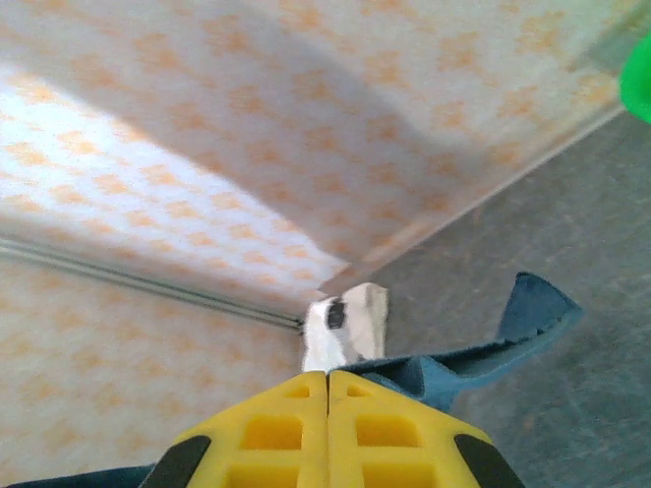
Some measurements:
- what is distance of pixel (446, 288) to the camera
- Somewhere near 67 centimetres.
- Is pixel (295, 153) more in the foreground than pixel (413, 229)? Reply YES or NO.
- YES
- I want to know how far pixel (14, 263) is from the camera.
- It's 81 centimetres away.
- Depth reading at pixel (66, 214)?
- Looks like 74 centimetres.
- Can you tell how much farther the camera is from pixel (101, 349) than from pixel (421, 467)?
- Depth difference is 76 centimetres.
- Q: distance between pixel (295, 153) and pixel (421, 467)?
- I'd say 59 centimetres.
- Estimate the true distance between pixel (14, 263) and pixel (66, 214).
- roughly 19 centimetres
